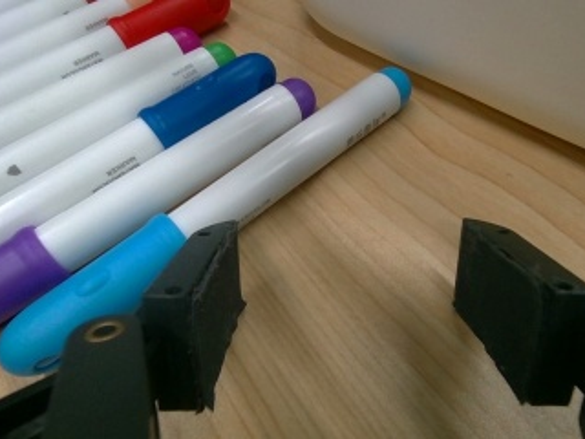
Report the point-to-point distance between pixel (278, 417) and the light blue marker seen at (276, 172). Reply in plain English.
The estimated distance from the light blue marker seen at (276, 172) to pixel (278, 417) is 62 millimetres.
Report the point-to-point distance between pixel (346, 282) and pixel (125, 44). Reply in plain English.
The estimated distance from pixel (125, 44) to pixel (346, 282) is 115 millimetres.
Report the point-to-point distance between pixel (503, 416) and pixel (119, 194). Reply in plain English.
The estimated distance from pixel (119, 194) to pixel (503, 416) is 110 millimetres.
